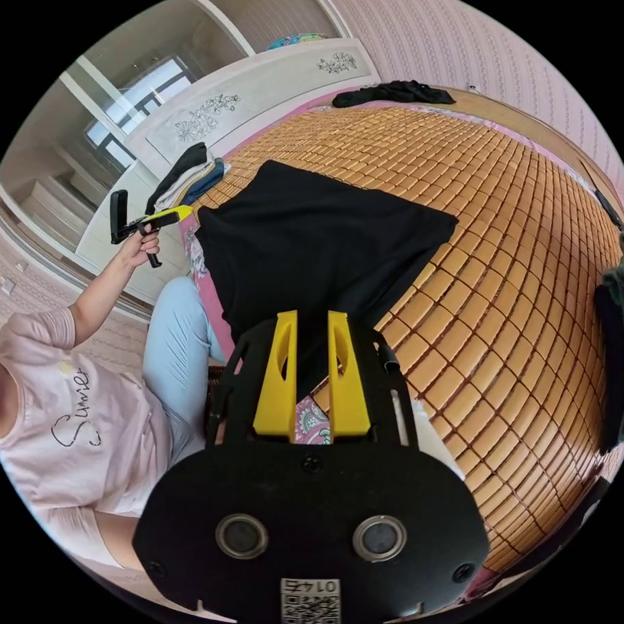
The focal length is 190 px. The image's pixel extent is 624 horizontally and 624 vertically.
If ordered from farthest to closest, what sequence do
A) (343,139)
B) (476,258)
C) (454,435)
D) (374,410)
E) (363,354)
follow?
(343,139)
(476,258)
(454,435)
(363,354)
(374,410)

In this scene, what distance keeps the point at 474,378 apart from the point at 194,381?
756 mm

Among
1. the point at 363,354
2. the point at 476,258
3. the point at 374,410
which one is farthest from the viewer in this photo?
the point at 476,258

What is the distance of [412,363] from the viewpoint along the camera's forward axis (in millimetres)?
211

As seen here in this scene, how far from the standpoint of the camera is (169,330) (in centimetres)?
54.4

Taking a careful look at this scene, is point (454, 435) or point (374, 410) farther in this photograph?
point (454, 435)

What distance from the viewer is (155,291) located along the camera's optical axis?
1.54m

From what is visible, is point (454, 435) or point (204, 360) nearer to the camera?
point (454, 435)

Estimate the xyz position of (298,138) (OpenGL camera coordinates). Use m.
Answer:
(-0.057, 0.780, -0.661)

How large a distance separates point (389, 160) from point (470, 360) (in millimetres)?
496

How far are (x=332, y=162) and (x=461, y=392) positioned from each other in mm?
614

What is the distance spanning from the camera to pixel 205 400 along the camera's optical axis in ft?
2.09

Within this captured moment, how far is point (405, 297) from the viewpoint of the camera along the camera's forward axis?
0.25m

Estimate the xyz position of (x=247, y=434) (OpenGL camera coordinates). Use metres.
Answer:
(-0.021, -0.041, -0.055)

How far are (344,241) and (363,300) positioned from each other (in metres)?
0.11

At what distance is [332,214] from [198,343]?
59.1 cm

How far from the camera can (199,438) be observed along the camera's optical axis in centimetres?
52.7

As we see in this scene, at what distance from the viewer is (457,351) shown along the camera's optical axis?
193mm

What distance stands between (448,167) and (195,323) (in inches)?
33.88

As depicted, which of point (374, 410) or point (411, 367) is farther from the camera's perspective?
point (411, 367)

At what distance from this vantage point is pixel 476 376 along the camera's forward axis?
174 mm

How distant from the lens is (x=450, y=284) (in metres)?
0.23

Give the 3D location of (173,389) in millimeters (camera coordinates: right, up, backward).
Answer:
(-464, -258, -518)
